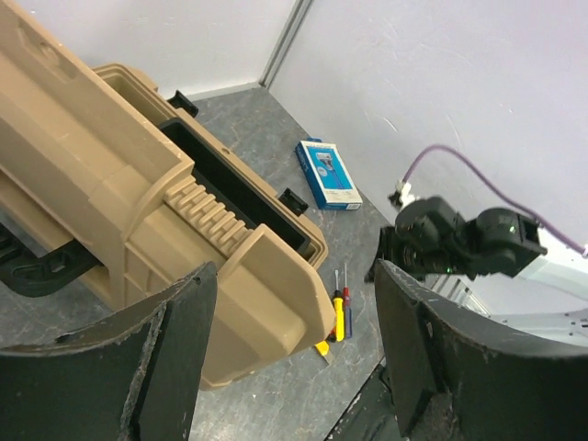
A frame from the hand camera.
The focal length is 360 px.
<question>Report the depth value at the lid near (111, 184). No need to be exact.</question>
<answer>0.20 m</answer>
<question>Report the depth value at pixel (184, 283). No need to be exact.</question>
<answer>0.12 m</answer>
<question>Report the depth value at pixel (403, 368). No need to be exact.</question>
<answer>0.11 m</answer>
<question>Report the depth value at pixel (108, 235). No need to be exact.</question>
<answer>0.21 m</answer>
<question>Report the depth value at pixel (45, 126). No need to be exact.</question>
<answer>0.20 m</answer>
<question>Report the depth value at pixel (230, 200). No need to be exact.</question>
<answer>0.57 m</answer>
